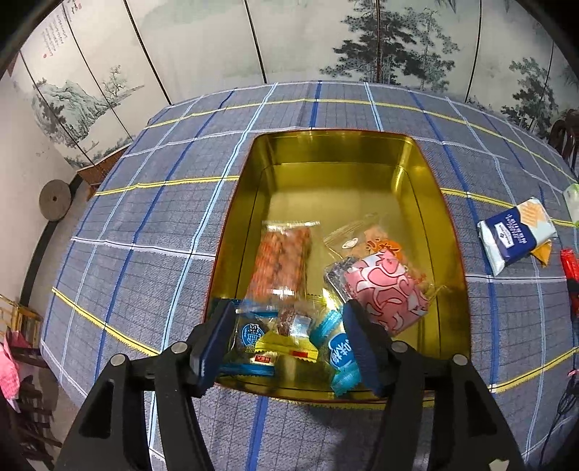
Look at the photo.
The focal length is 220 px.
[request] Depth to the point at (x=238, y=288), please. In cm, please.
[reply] Approximately 18.1 centimeters.
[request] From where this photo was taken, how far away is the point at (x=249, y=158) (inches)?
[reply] Approximately 8.1 inches.
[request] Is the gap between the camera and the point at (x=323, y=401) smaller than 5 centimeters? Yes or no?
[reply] No.
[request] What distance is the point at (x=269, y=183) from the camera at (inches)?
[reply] Approximately 9.8 inches.
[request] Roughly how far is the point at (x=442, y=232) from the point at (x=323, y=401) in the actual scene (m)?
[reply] Approximately 0.153 meters.
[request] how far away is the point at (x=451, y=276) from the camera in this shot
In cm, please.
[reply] Approximately 13.4 centimeters.
